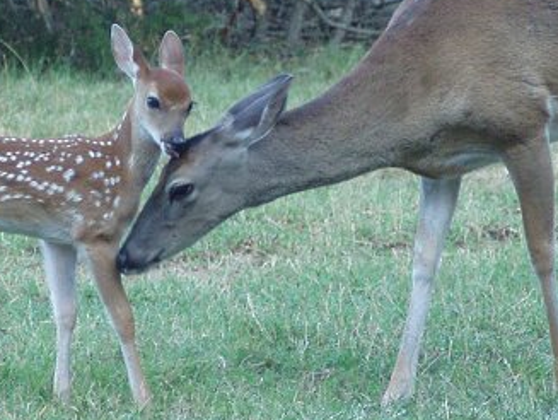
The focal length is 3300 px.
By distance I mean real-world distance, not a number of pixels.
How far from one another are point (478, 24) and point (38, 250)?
578cm

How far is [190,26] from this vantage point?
3645 centimetres

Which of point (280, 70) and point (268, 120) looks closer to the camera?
point (268, 120)

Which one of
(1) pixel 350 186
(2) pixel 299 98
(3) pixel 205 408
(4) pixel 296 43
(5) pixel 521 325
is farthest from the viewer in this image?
(4) pixel 296 43

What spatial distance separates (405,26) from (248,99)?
31.1 inches

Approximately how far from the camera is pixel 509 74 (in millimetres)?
14336

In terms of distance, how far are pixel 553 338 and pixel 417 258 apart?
1061mm

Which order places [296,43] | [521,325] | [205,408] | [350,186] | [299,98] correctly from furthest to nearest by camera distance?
[296,43] > [299,98] > [350,186] > [521,325] > [205,408]

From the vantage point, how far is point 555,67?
14.5 meters

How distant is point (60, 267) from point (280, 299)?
2080 mm

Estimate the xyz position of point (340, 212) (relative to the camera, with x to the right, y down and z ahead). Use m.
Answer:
(0.39, 0.02, 20.84)

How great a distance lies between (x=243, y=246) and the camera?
19.6 meters

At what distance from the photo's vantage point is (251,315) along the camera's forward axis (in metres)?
16.0

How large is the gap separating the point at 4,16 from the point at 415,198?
46.5 ft

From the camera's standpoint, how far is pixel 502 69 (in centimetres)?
1434

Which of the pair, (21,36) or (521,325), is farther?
(21,36)

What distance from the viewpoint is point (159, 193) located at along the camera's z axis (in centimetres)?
1466

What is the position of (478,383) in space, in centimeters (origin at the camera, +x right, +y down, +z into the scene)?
(85, 74, 1408)

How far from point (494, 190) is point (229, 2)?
57.4ft

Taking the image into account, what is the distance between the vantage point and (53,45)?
3511 centimetres

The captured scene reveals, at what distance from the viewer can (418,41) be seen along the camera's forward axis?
47.9 feet

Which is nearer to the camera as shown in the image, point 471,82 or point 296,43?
point 471,82

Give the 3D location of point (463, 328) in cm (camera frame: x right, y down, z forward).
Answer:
(88, 57, 1583)
